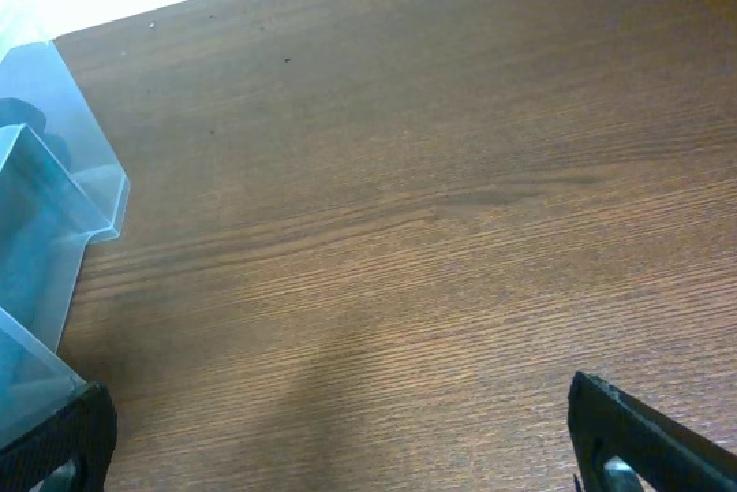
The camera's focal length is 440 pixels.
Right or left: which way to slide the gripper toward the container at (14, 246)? left
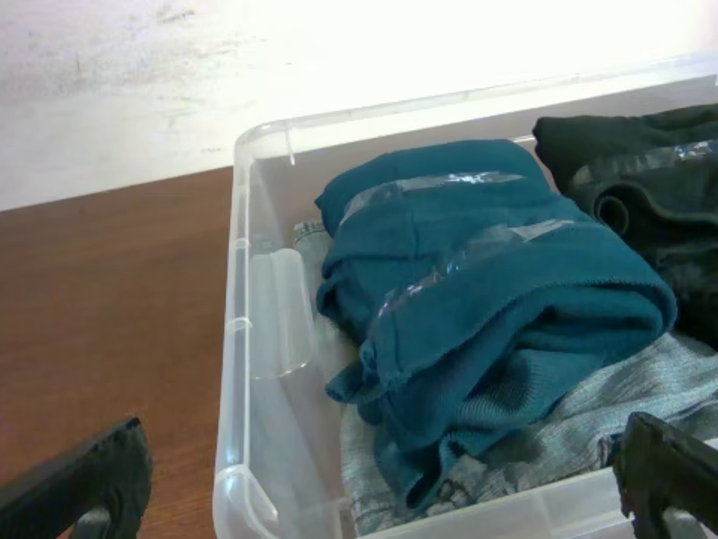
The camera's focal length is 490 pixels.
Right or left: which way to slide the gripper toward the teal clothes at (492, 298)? right
